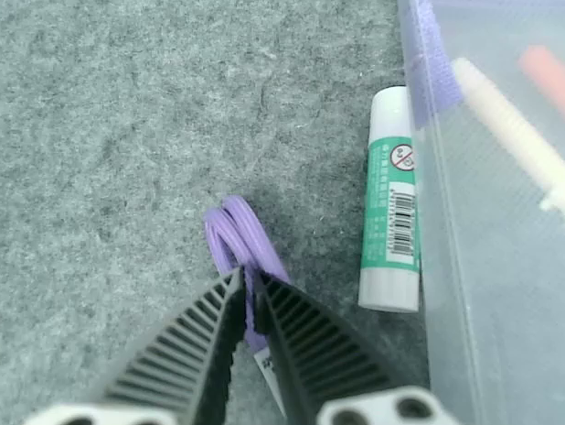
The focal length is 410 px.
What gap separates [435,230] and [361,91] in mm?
65

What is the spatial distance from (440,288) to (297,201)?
6.2cm

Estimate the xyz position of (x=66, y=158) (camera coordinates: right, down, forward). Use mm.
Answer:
(-89, -22, 169)

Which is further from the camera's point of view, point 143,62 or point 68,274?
point 143,62

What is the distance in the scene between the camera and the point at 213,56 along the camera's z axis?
0.181 meters

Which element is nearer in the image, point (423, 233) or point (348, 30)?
point (423, 233)

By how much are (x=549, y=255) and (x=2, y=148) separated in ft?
0.726

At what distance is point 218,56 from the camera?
0.181 meters

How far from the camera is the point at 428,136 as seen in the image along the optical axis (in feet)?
0.555

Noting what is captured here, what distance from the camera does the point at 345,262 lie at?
0.513 feet

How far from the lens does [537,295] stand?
0.501 ft

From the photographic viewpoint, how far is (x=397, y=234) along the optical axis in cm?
15.1

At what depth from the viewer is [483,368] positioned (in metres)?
0.147

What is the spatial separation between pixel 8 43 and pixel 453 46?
198 mm

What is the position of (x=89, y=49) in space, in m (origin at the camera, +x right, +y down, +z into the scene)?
(-0.086, -0.072, 0.183)

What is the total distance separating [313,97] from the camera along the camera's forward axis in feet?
0.574

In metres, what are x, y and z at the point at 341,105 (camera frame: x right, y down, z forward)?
(0.025, -0.045, 0.174)

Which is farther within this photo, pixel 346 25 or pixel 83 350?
pixel 346 25

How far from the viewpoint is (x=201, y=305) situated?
0.362 ft

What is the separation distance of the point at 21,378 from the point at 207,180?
98mm
